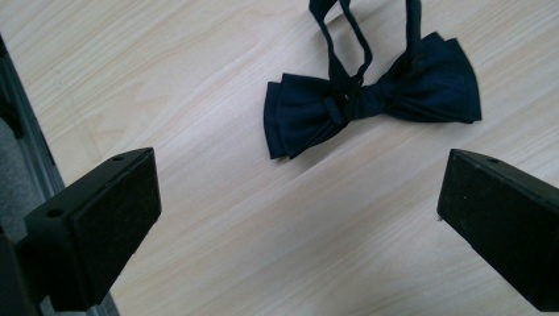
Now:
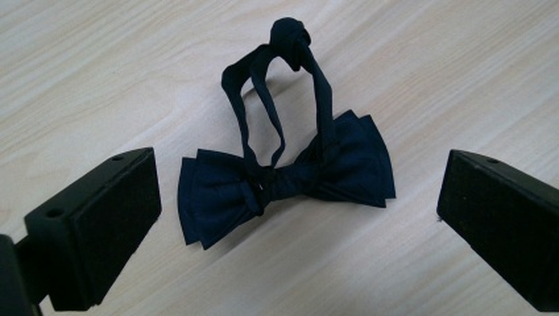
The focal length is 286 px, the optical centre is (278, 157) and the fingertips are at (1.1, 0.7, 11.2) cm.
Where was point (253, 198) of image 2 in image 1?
[337, 112]
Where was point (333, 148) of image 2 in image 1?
[421, 61]
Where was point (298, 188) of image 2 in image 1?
[381, 106]
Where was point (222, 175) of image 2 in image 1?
[305, 96]
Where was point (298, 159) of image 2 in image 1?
[381, 80]
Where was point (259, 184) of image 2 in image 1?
[344, 95]
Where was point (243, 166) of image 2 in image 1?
[327, 85]
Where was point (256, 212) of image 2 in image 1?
[340, 125]
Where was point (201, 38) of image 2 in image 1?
out of view
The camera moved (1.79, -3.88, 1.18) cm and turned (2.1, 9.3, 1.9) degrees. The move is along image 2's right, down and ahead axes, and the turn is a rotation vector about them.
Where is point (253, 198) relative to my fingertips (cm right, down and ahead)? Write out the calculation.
Match in image 1: (337, 112)
Lens distortion: small
With the camera's turn undone = (337, 112) rotated by (-2.1, -9.3, -1.9) degrees = (288, 122)
Parallax in y = 122 - 198 = -76 px
Pixels from centre = 122 - 157 = -35 px
Depth = (focal length * move down - pixels from centre * move ahead) / parallax = (286 * (-3.88) - (-35) * 1.18) / (-76) = (-1109.68 - (-41.3)) / (-76) = -1068.38 / (-76) = 14.1 cm
Right of the camera = (x - centre x) * depth / focal length = (253 - 278) * 14.1 / 286 = -1.2 cm
Down from the camera = (y - centre y) * depth / focal length = (198 - 157) * 14.1 / 286 = 2.0 cm
Offset = (right, down, depth) - fingertips = (-1.2, 2.0, 14.1) - (1.1, 0.7, 11.2) = (-2.3, 1.3, 2.9) cm
Would the fingertips close on that exact spot? no
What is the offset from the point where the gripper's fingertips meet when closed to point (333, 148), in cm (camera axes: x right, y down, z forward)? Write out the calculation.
Match in image 1: (421, 61)
Lens distortion: small
With the camera's turn undone = (421, 61) rotated by (-2.1, -9.3, -1.9) degrees = (363, 75)
Parallax in y = 75 - 148 = -73 px
Pixels from centre = 75 - 157 = -82 px
Depth = (focal length * move down - pixels from centre * move ahead) / parallax = (286 * (-3.88) - (-82) * 1.18) / (-73) = (-1109.68 - (-96.76)) / (-73) = -1012.92 / (-73) = 13.9 cm
Right of the camera = (x - centre x) * depth / focal length = (333 - 278) * 13.9 / 286 = 2.7 cm
Down from the camera = (y - centre y) * depth / focal length = (148 - 157) * 13.9 / 286 = -0.4 cm
Offset = (right, down, depth) - fingertips = (2.7, -0.4, 13.9) - (1.1, 0.7, 11.2) = (1.6, -1.1, 2.7) cm
Would the fingertips close on that exact spot? no
